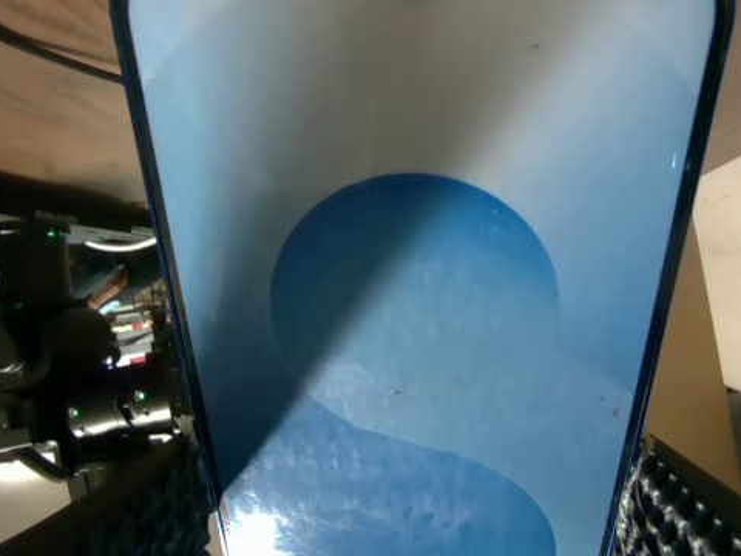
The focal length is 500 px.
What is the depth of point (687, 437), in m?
0.835
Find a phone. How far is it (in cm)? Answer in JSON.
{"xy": [423, 156], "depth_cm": 6.5}
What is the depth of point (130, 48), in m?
0.063
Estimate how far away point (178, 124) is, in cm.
6.6
